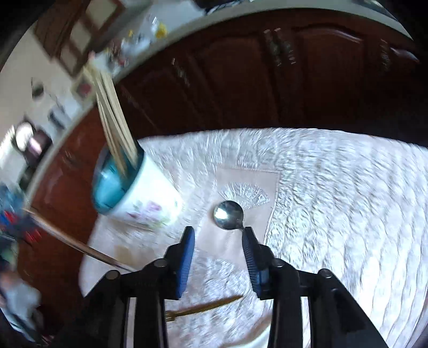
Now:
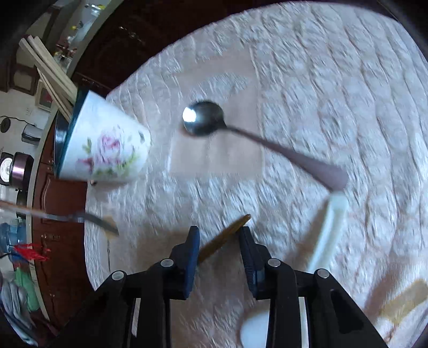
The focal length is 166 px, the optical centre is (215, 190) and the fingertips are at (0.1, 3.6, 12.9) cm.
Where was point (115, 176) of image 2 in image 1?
[148, 228]
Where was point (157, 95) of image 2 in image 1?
[196, 173]
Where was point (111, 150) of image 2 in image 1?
[153, 212]
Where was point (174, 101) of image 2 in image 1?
[209, 185]
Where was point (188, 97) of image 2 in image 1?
[221, 189]
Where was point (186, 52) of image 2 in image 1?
[230, 151]
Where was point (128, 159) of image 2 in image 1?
[162, 219]
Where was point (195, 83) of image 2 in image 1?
[229, 181]
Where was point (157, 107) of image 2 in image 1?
[193, 182]
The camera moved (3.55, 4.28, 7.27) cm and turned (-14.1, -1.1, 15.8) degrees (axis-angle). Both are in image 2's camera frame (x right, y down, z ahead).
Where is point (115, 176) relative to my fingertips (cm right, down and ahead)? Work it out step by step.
Same point in image 1: (148, 228)
Lens distortion: too large to triangulate
Estimated depth ~ 17.5 cm
Right of the camera ~ -12.3 cm
Down from the camera ~ -1.7 cm
From the fingertips = (right, down, depth) - fingertips = (-12.3, -1.7, 17.5) - (0.1, 3.6, 12.9) = (-12.4, -5.3, 4.6) cm
Between the fingers? no
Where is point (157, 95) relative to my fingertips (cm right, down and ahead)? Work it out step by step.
Same point in image 1: (196, 173)
Lens distortion: too large to triangulate
Estimated depth ~ 18.5 cm
Right of the camera ~ -7.7 cm
Down from the camera ~ -12.6 cm
From the fingertips = (right, down, depth) - fingertips = (-7.7, -12.6, 18.5) - (0.1, 3.6, 12.9) = (-7.8, -16.2, 5.6) cm
Between the fingers? no
